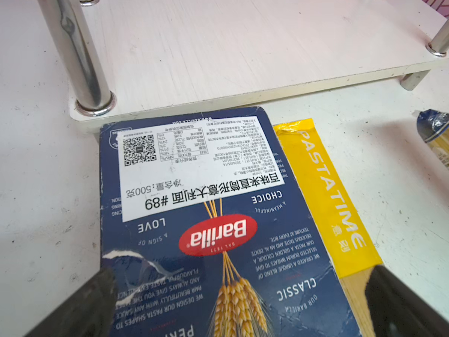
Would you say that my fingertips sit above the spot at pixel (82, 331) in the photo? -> Yes.
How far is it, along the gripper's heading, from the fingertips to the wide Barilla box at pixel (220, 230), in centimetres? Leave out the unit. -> 5.8
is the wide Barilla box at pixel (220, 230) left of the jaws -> Yes.
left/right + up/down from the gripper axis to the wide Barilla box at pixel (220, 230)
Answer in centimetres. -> left: 1.2 / down: 3.4
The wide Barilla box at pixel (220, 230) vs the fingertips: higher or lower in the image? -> Higher.
